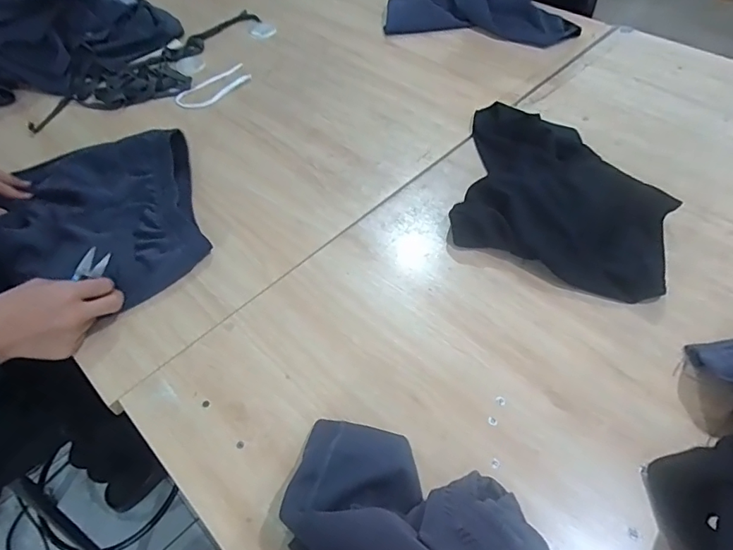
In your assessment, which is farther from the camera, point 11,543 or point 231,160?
point 11,543

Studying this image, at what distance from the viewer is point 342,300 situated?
0.630 meters

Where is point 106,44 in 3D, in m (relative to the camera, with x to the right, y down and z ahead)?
(-0.533, -0.472, 0.961)

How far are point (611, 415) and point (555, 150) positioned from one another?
397mm

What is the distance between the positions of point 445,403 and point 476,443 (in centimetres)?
5.2

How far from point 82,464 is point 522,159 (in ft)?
3.595

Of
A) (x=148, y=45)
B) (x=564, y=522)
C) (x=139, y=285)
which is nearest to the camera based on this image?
(x=564, y=522)

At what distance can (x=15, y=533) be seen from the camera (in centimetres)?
113.0

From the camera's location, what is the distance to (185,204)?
2.350 feet

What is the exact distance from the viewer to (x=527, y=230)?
658mm

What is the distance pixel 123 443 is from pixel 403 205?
2.855ft

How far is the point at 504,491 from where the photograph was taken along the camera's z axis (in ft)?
1.531

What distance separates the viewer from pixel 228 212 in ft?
2.345

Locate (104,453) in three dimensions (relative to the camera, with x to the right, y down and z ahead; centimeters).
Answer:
(-59.8, 40.6, 106.9)

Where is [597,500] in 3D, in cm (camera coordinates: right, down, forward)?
(22.3, 21.8, 48.1)

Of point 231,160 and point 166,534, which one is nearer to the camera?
point 231,160

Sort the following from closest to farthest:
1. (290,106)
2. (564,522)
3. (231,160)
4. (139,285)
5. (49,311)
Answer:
(564,522) → (49,311) → (139,285) → (231,160) → (290,106)

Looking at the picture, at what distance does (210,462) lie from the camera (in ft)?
1.648

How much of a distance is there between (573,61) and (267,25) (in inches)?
26.11

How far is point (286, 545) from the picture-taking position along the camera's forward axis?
1.488 feet

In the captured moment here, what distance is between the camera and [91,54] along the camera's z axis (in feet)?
3.038

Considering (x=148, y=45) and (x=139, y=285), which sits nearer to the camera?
(x=139, y=285)

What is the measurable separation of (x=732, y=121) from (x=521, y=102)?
331 mm
